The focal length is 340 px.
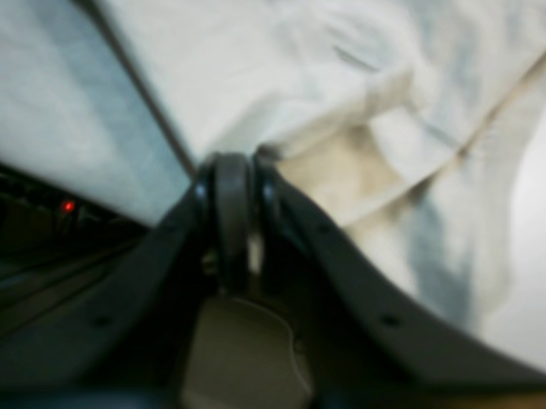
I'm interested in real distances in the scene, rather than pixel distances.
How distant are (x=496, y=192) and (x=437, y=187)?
35 millimetres

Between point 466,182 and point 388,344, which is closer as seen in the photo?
point 388,344

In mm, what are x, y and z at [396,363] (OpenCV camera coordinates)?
(18, 23, 51)

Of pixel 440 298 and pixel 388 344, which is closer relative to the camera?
pixel 388 344

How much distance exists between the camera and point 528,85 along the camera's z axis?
0.178 m

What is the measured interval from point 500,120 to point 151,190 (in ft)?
0.557

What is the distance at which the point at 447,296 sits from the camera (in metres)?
0.160

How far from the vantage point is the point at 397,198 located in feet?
0.516

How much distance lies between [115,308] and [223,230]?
0.042 m

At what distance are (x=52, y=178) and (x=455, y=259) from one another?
18.4 centimetres

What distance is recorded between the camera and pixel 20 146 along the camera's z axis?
0.142m

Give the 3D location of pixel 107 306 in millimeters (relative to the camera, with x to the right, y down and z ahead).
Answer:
(-30, 18, 59)

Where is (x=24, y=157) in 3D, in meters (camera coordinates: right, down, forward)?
(-0.110, -0.021, 0.142)

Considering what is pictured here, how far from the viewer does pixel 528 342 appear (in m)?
0.186

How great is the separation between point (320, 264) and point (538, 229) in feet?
0.553

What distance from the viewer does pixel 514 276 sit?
0.183 metres

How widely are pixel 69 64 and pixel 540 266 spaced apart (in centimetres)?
25.2

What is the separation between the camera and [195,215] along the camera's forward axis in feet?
0.296

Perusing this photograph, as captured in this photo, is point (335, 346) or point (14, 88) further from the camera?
point (14, 88)

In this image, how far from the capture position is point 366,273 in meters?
0.070

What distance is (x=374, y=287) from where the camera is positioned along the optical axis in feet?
0.217
